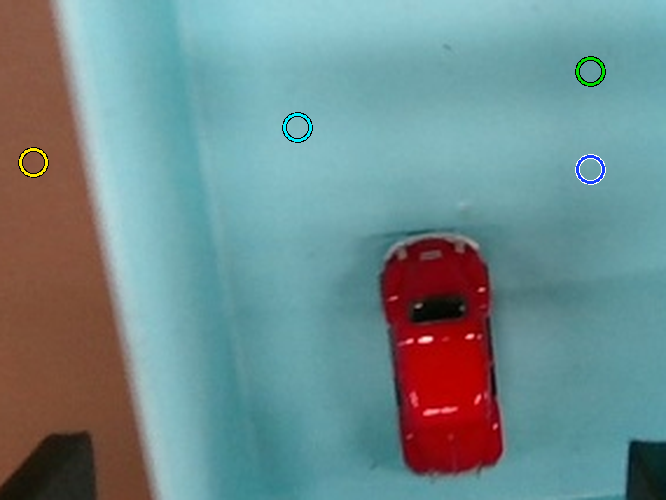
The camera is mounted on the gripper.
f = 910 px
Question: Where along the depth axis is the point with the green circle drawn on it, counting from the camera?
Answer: 0.363 m.

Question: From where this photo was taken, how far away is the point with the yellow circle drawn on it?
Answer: 0.396 m.

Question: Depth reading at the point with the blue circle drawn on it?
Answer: 0.378 m.

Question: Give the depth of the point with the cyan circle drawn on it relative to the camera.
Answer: 0.382 m.

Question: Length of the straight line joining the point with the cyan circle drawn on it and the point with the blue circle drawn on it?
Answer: 0.126 m.

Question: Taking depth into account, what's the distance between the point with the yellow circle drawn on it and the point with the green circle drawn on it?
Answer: 0.238 m.

